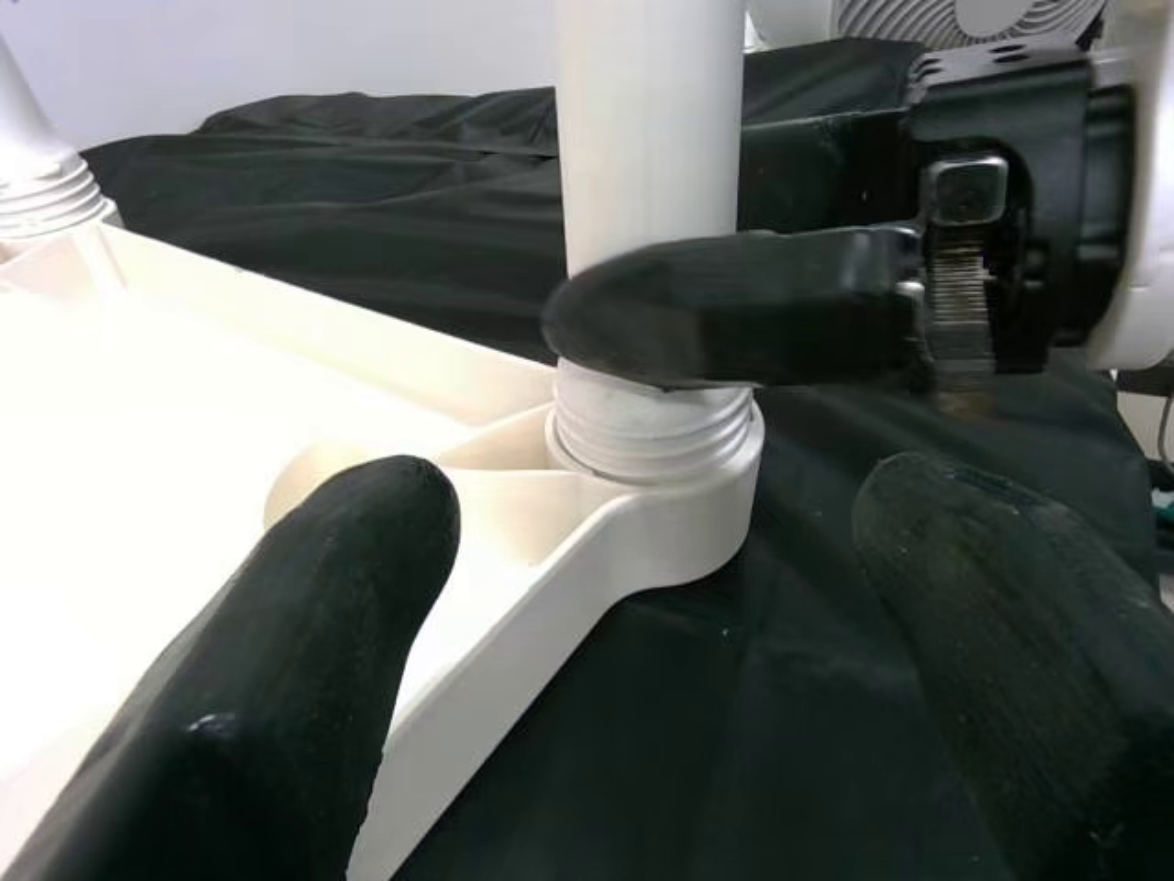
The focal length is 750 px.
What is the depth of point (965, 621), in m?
0.073
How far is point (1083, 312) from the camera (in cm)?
11.6
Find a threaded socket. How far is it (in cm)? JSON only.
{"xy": [650, 430], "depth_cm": 16.4}
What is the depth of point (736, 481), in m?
0.178
